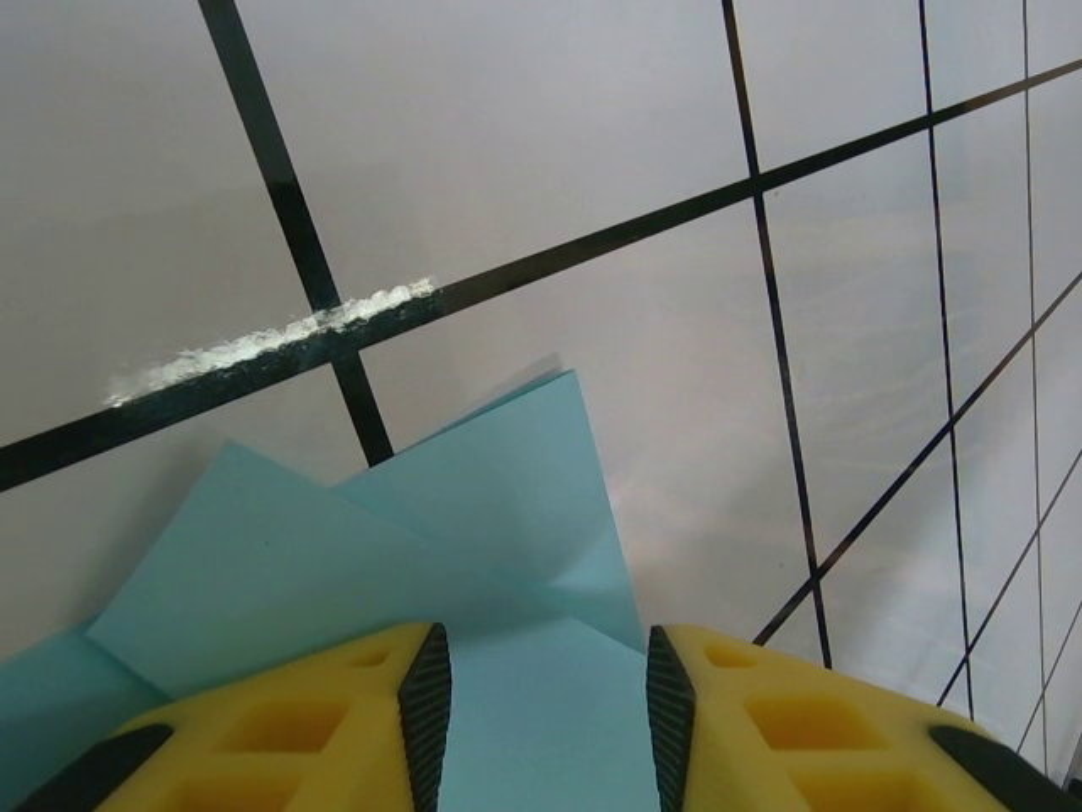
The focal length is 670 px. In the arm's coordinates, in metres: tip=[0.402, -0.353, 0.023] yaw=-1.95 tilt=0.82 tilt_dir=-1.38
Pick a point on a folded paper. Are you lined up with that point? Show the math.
Folded paper: at (491, 508)
Where the gripper would land, going straight down: (496, 629)
Error right in the picture: about 0.000 m
Error up in the picture: about 0.018 m
Picture right, in the arm's axes = (cos(yaw), sin(yaw)) = (cos(-1.95), sin(-1.95)) = (-0.370, -0.929)
Picture up, in the arm's axes = (-sin(yaw), cos(yaw)) = (0.929, -0.370)
Move = error right * picture right + error up * picture up = 0.000 * (-0.370, -0.929) + 0.018 * (0.929, -0.370) = (0.017, -0.007) m
Goal = tip + move = (0.402, -0.353) + (0.017, -0.007) = (0.419, -0.360) m
Distance to move = sqrt(0.017^2 + (-0.007)^2) = 0.018 m
Lined up (within 0.02 m)? 0.018 < 0.02, so yes
